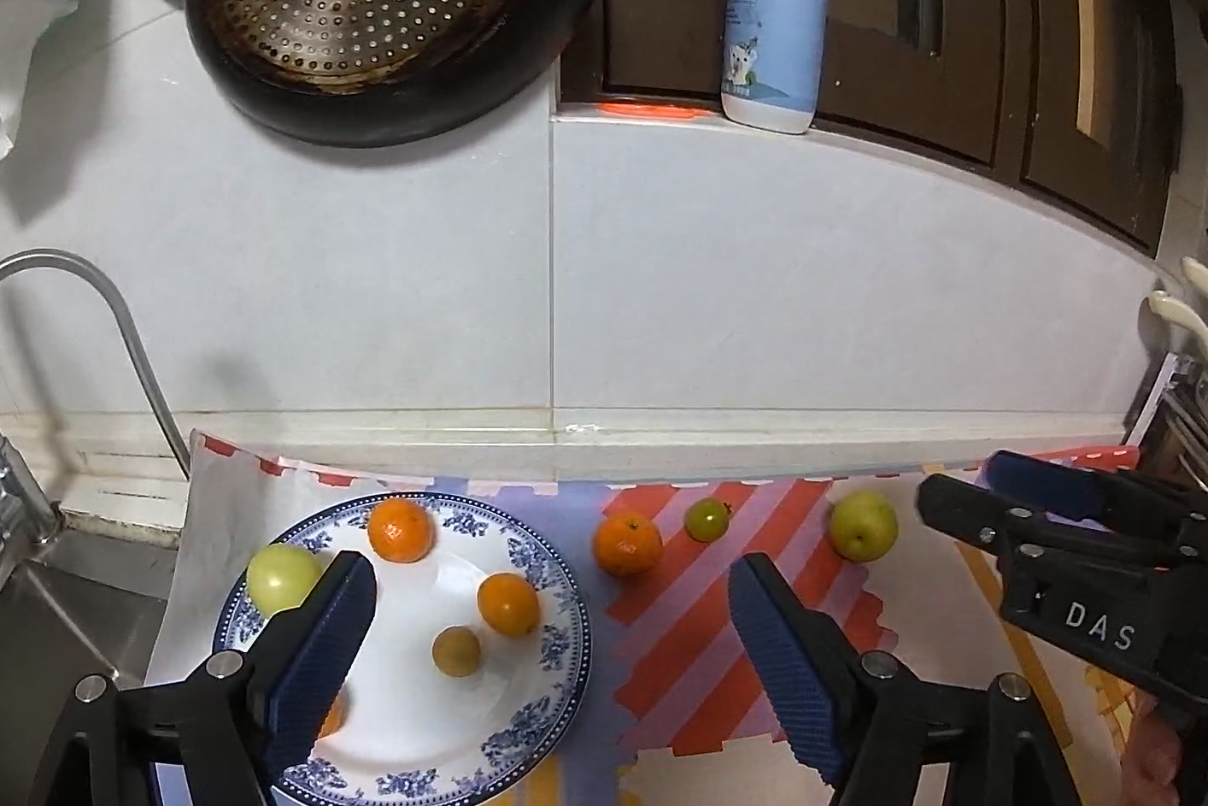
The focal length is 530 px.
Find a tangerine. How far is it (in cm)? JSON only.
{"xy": [626, 543], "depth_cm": 29.8}
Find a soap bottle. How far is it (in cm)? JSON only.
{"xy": [776, 8], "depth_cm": 20.3}
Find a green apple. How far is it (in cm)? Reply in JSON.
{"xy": [863, 526], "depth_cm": 29.0}
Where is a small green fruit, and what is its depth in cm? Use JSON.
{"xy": [706, 520], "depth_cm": 32.4}
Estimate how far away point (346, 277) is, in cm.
29.6
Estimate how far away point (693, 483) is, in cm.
36.8
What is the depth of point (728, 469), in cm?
36.4
